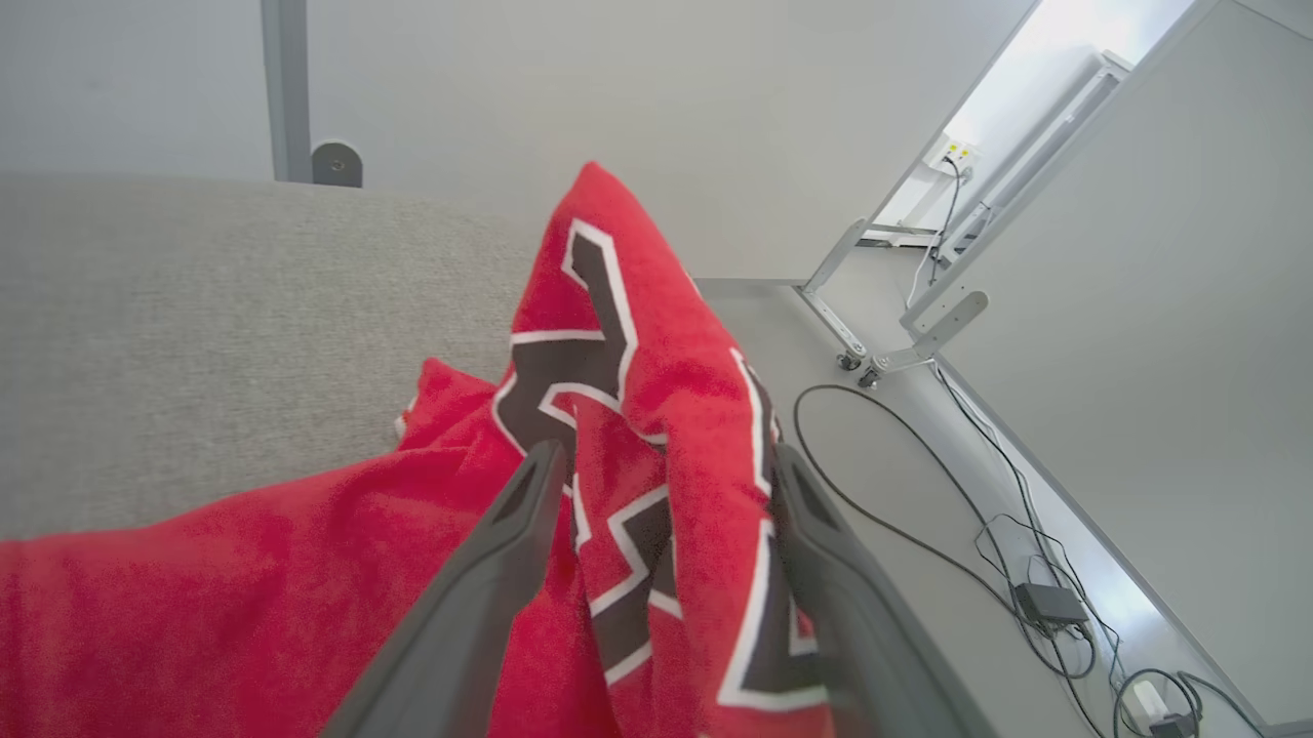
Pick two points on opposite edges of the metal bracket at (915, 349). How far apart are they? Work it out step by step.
Real size ≈ 25.3 cm
Edges: (861, 386), (987, 302)
Size in the image = √((987 - 861)² + (386 - 302)²) = 151 px
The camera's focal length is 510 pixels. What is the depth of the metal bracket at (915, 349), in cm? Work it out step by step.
Distance from the camera = focal length × real size / size in the image = 510 × 25.3 / 151 = 85.5 cm
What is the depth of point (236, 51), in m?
0.336
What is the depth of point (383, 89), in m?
0.400
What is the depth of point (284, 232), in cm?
26.6
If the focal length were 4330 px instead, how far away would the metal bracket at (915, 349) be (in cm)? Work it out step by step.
Distance from the camera = focal length × real size / size in the image = 4330 × 25.3 / 151 = 725.5 cm
